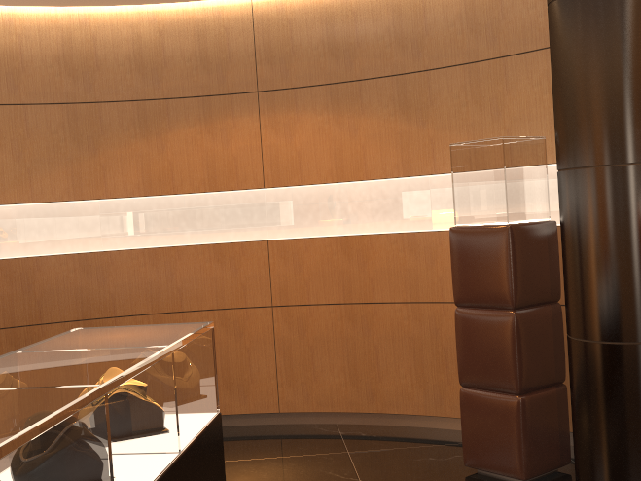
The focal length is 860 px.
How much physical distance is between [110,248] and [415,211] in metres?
2.35

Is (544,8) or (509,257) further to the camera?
(544,8)

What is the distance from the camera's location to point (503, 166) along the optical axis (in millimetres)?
4977

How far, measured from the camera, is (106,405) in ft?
7.47

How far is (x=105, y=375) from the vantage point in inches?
95.5

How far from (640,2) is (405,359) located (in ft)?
10.5

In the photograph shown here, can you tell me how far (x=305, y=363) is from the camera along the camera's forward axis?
6.67 m

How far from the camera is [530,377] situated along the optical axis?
5.02 meters

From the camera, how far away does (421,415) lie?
639 cm

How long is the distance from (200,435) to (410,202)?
3.47 meters

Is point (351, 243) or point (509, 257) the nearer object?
point (509, 257)

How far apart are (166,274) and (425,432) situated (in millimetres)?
2292

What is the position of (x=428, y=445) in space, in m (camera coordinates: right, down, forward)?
(0.74, 1.40, 5.96)

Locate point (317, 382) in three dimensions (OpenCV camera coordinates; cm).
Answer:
(-2, 109, 666)

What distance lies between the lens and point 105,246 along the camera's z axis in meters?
6.60

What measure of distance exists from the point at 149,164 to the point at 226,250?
90 cm

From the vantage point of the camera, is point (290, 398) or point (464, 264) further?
point (290, 398)

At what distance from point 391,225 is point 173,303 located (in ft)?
5.90

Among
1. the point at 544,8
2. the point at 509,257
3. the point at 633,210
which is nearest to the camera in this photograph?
the point at 633,210

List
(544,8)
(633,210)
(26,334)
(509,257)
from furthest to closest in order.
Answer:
(26,334) → (544,8) → (509,257) → (633,210)

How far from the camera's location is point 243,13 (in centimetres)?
662

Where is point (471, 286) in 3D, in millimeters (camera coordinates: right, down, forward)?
(891, 273, 5167)

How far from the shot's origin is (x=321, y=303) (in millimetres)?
6616
